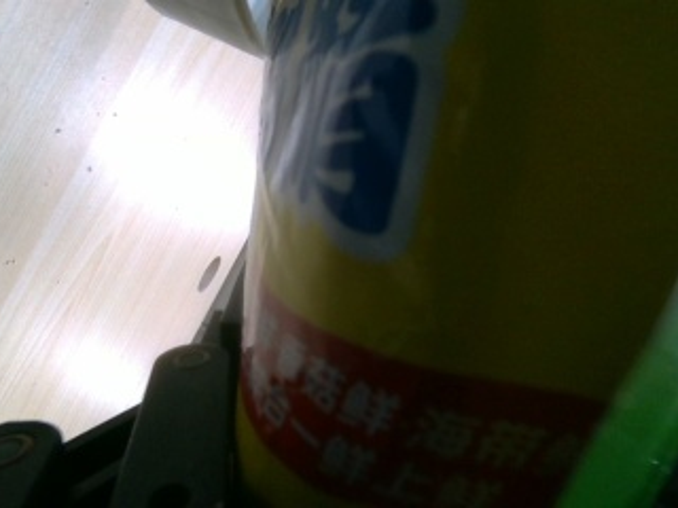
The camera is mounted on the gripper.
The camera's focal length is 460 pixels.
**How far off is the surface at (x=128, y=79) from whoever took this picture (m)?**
0.253 meters or so.

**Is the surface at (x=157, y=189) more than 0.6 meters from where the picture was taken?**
Nope

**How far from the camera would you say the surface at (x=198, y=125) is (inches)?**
14.4 inches, roughly.

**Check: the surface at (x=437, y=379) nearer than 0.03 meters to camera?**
Nope

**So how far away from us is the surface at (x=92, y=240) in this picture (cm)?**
I'd estimate 30.4 centimeters.

